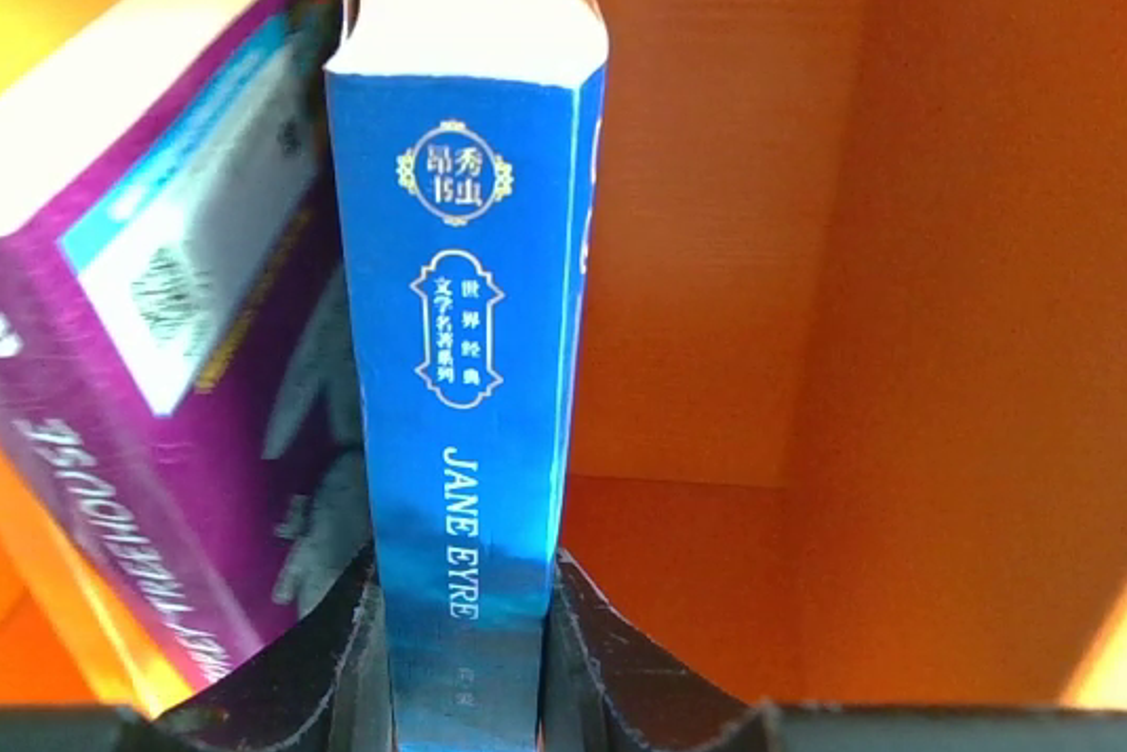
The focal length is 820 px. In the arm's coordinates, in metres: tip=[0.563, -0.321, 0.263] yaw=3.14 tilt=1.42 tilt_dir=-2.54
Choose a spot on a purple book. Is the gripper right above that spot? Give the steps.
Purple book: pixel (110, 258)
Where the gripper would land: (334, 560)
Offset right in the picture ~ -0.051 m
Offset up in the picture ~ 0.056 m
Picture right, in the arm's axes = (cos(yaw), sin(yaw)) = (cos(3.14), sin(3.14)) = (-1.000, 0.002)
Picture up, in the arm's axes = (-sin(yaw), cos(yaw)) = (-0.002, -1.000)
Move = offset right * picture right + offset up * picture up = -0.051 * (-1.000, 0.002) + 0.056 * (-0.002, -1.000) = (0.051, -0.056) m
Goal = tip + move = (0.563, -0.321) + (0.051, -0.056) = (0.614, -0.377) m
Length of the move = sqrt(0.051**2 + (-0.056)**2) = 0.076 m
Lined up (within 0.02 m)? 0.076 >= 0.02, so no
